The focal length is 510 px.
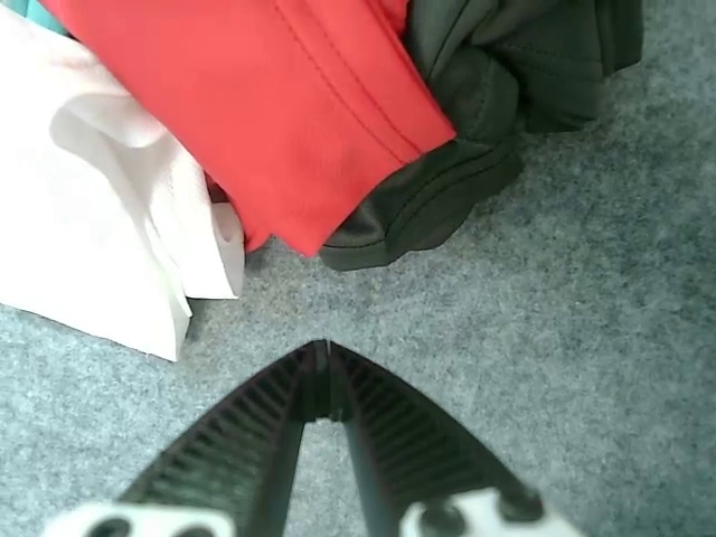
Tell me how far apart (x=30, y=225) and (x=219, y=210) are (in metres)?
0.06

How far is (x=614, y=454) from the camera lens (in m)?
0.19

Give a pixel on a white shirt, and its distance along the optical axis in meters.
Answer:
(101, 245), 0.155 meters

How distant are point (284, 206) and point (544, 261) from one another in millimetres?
98

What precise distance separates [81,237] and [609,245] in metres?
0.17

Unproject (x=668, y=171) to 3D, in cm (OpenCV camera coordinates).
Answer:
(10.8, -3.1, 17.2)

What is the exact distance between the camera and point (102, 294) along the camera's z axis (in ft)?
0.56

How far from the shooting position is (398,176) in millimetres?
153

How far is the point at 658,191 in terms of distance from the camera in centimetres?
17.3

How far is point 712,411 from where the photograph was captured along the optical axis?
0.597 feet

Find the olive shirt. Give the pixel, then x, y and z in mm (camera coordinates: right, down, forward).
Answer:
(492, 101), at (42, -47, 148)

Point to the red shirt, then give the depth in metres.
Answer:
(258, 101), 0.122 metres

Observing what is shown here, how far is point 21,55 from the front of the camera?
0.12 m

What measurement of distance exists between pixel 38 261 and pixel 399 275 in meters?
0.12

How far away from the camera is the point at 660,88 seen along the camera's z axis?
0.17 metres

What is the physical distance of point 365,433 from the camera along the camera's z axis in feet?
0.32

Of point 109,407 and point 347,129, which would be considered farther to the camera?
point 109,407

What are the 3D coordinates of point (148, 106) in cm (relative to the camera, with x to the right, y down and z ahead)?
(-5.1, -4.1, 13.1)

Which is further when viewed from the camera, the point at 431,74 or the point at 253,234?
the point at 253,234
